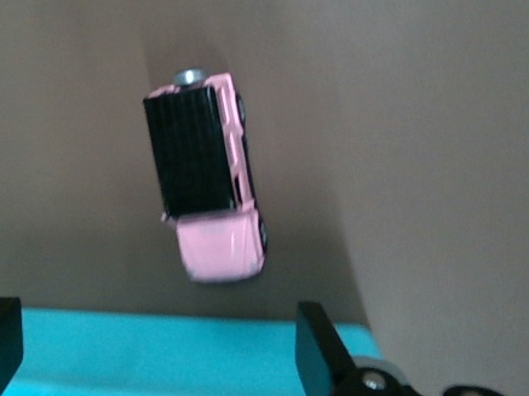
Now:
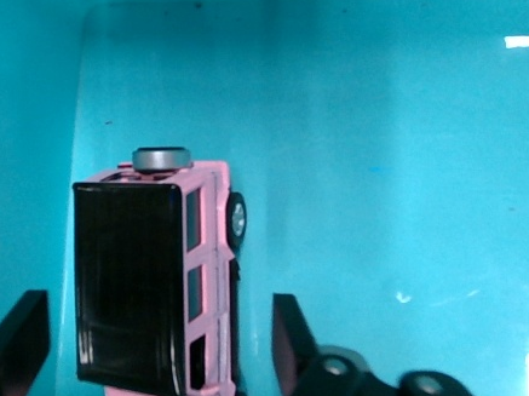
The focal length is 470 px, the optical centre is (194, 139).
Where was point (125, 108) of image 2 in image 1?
hidden
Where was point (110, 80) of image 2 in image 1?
out of view
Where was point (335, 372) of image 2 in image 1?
on the gripper
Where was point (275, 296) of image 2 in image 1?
on the gripper
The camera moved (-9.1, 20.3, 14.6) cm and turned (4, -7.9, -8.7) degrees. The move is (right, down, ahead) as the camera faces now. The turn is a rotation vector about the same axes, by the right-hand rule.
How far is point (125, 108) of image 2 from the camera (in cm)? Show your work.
In image 1: hidden, so can't triangulate
Depth ≈ 21.6 cm
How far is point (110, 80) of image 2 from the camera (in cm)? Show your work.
In image 1: out of view, so can't triangulate
Depth ≈ 22.0 cm
